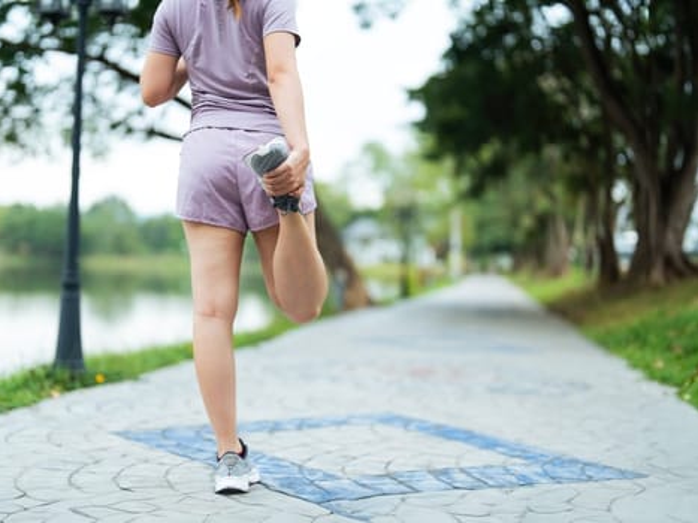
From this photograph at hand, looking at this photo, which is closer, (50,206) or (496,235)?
(50,206)

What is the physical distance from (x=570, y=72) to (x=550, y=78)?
5.54ft

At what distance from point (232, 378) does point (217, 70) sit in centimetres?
110

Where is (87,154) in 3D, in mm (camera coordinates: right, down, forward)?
(-4535, -1856, 15474)

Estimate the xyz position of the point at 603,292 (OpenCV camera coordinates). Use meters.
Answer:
(5.49, 0.66, 18.71)

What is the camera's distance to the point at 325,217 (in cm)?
1991

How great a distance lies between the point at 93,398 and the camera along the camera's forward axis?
5759 millimetres

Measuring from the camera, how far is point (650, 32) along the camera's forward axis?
46.6 feet

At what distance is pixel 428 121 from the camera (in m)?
20.7

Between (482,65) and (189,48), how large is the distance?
1604 cm

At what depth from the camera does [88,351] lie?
409 inches

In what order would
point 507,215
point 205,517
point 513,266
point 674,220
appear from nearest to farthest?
point 205,517 < point 674,220 < point 507,215 < point 513,266

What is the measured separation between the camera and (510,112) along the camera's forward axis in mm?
19503

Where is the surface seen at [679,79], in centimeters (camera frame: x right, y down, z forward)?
(555, -305, 1450)

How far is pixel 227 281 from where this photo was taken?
10.3 ft

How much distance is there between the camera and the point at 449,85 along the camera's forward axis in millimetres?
19212

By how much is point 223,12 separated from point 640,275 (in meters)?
14.8

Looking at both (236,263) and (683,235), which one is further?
(683,235)

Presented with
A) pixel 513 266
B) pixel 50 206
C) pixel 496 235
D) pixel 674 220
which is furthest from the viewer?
pixel 513 266

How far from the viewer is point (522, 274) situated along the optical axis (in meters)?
61.2

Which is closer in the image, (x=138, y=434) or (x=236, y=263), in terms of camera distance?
(x=236, y=263)

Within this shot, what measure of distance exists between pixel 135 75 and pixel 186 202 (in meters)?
10.4

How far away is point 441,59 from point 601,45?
3405 mm
